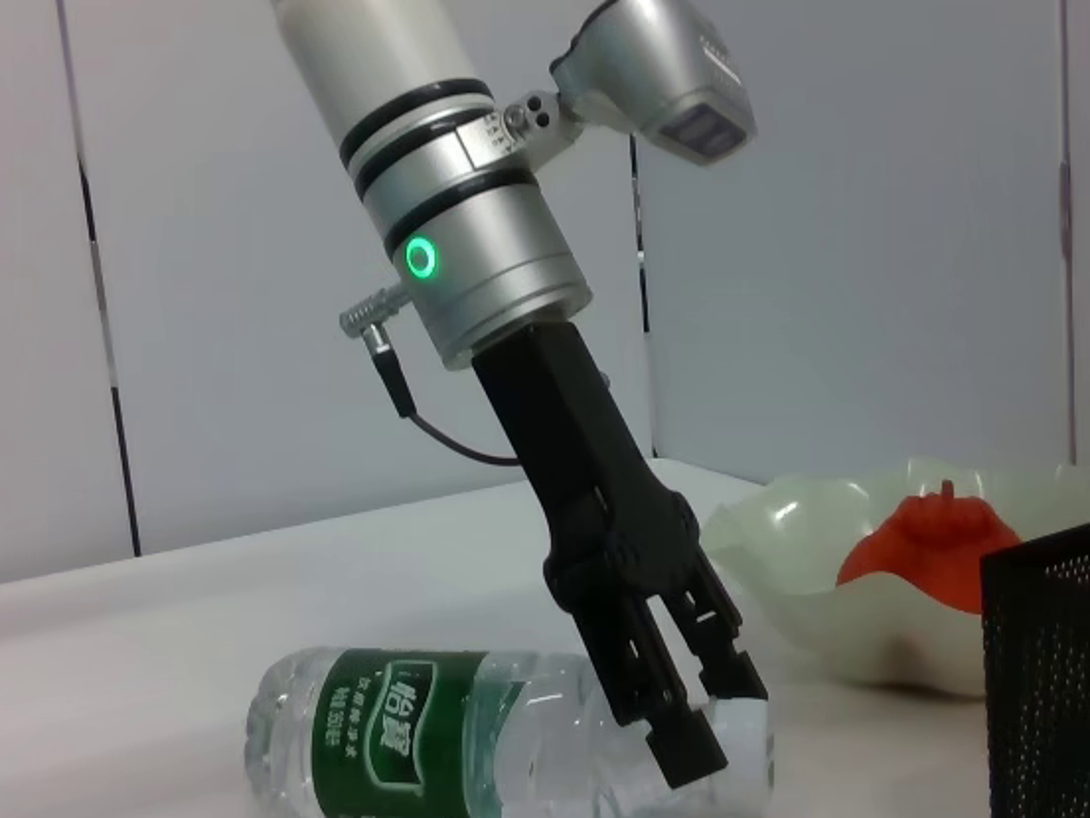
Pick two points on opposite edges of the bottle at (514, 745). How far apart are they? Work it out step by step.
Actual size ≈ 17.5 cm
Opposite edges: (247, 740), (771, 750)
Size in pixels = sqrt((771 - 247)^2 + (750 - 740)^2) = 524 px
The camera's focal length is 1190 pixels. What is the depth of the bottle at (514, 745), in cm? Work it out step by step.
Depth = focal length * actual size / size in pixels = 1190 * 17.5 / 524 = 39.7 cm
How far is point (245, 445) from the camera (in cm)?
86.1
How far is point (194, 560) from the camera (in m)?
0.788
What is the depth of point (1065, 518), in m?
0.579
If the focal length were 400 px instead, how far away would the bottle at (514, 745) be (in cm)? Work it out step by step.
Depth = focal length * actual size / size in pixels = 400 * 17.5 / 524 = 13.4 cm
